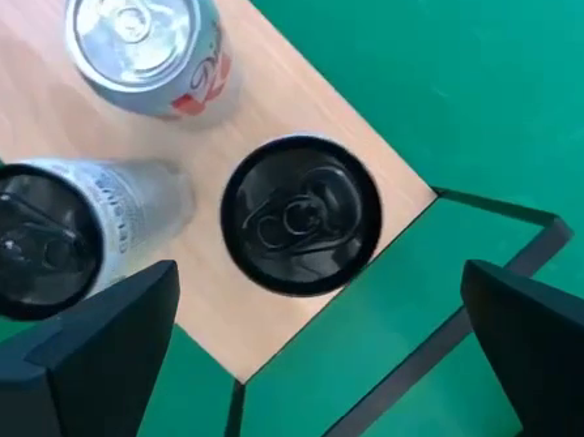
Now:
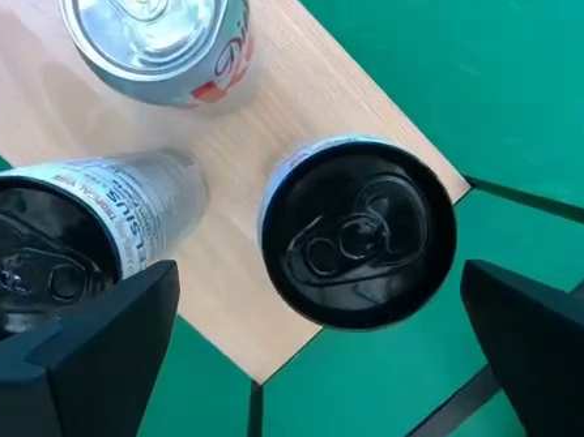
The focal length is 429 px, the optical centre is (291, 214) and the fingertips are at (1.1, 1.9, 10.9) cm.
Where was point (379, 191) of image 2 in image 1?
[318, 177]
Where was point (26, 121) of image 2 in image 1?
[32, 134]
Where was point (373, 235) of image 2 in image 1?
[313, 215]
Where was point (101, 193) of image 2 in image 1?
[90, 181]
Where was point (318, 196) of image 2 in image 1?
[267, 182]
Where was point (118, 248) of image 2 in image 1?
[102, 225]
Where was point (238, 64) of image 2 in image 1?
[213, 81]
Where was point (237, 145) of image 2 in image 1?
[221, 157]
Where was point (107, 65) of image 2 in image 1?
[100, 79]
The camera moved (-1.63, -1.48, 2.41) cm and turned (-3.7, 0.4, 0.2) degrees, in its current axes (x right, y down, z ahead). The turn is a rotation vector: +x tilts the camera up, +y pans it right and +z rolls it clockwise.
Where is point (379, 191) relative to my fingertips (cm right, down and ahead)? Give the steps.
Match in image 1: (318, 177)
Lens distortion: small
Corrected for the turn = (318, 177) rotated by (3.7, -0.4, -0.2) degrees = (315, 149)
Shift in x = 315 - 379 = -64 px
Pixels from centre = 315 - 291 = 24 px
Depth = (focal length * move right - pixels from centre * move ahead) / shift = (429 * (-1.63) - 24 * 2.41) / (-64) = (-699.27 - 57.84) / (-64) = -757.11 / (-64) = 11.8 cm
Right of the camera = (x - centre x) * depth / focal length = (379 - 291) * 11.8 / 429 = 2.4 cm
Down from the camera = (y - centre y) * depth / focal length = (191 - 214) * 11.8 / 429 = -0.6 cm
From the fingertips = (right, down, depth) - fingertips = (2.4, -0.6, 11.8) - (1.1, 1.9, 10.9) = (1.3, -2.5, 0.9) cm
Between the fingers? no
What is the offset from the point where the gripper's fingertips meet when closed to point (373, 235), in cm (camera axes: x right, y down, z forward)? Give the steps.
Match in image 1: (313, 215)
Lens distortion: small
Corrected for the turn = (313, 215) rotated by (3.7, -0.4, -0.2) degrees = (310, 187)
Shift in x = 310 - 373 = -63 px
Pixels from centre = 310 - 291 = 19 px
Depth = (focal length * move right - pixels from centre * move ahead) / shift = (429 * (-1.63) - 19 * 2.41) / (-63) = (-699.27 - 45.79) / (-63) = -745.06 / (-63) = 11.8 cm
Right of the camera = (x - centre x) * depth / focal length = (373 - 291) * 11.8 / 429 = 2.3 cm
Down from the camera = (y - centre y) * depth / focal length = (235 - 214) * 11.8 / 429 = 0.6 cm
From the fingertips = (right, down, depth) - fingertips = (2.3, 0.6, 11.8) - (1.1, 1.9, 10.9) = (1.2, -1.3, 0.9) cm
Between the fingers? maybe
